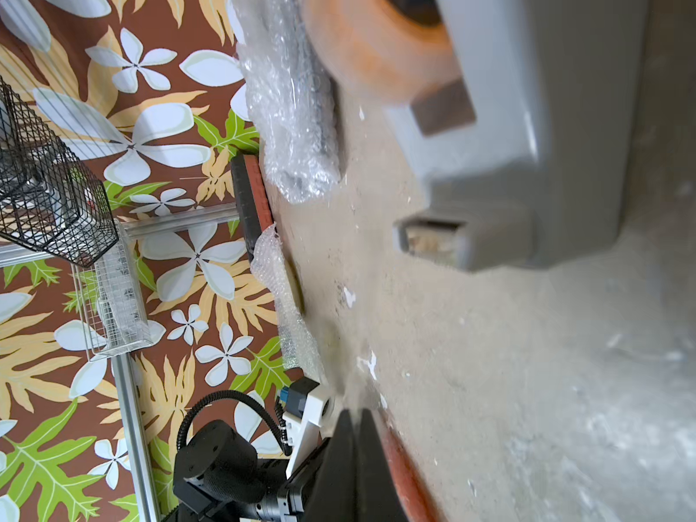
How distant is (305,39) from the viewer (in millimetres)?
189

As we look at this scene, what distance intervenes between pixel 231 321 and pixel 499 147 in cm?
85.9

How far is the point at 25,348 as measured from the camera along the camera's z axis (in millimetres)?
678

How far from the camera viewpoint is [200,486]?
301 mm

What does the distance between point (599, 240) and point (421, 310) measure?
11.0 centimetres

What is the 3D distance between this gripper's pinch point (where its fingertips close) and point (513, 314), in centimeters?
7.5

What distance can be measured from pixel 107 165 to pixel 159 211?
9.11 inches

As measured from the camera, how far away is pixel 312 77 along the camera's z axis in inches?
7.65

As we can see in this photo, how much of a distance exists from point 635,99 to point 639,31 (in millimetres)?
13

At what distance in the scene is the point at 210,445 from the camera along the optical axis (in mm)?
314

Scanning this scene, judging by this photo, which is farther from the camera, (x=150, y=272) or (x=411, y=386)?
(x=150, y=272)

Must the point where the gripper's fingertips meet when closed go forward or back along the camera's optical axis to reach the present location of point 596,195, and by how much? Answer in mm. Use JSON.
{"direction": "back", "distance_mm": 24}

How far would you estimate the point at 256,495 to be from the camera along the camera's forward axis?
32.1cm

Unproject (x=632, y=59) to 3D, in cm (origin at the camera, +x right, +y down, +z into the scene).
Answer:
(6.4, -4.2, 6.5)

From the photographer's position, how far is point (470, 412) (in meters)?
0.16

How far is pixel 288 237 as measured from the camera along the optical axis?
1.728 ft

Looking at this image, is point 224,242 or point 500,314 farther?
point 224,242

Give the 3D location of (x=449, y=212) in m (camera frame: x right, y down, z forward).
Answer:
(0.031, -0.014, 0.089)

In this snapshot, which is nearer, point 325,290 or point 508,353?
point 508,353

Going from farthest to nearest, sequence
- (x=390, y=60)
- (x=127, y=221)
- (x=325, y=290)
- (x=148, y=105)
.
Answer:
(x=127, y=221) → (x=148, y=105) → (x=325, y=290) → (x=390, y=60)

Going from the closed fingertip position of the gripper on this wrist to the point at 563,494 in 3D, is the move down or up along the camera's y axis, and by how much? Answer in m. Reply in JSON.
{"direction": "down", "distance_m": 0.038}

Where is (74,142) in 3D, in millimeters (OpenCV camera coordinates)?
(-444, -179, 478)

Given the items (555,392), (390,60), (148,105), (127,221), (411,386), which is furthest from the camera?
(127,221)

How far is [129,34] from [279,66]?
0.30m

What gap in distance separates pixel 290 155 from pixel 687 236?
22.7cm

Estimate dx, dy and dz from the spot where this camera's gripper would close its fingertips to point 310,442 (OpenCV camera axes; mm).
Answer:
(-43, 139, 233)

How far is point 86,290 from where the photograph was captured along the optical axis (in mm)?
737
